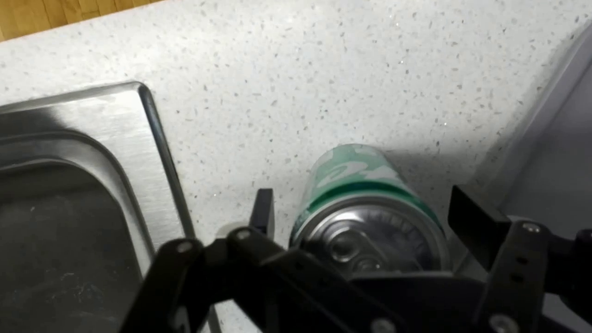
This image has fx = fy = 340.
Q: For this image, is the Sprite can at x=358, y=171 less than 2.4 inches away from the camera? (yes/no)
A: no
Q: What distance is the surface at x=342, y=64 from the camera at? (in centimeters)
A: 20.0 centimeters.
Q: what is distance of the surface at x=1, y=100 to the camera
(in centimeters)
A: The surface at x=1, y=100 sits about 22.6 centimeters away.
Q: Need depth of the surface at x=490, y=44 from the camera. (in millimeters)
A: I'd estimate 191 millimeters.
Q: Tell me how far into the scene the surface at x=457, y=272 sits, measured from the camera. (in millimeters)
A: The depth is 209 millimeters.
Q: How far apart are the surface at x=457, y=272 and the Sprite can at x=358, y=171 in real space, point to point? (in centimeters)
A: I'd say 11.4 centimeters.
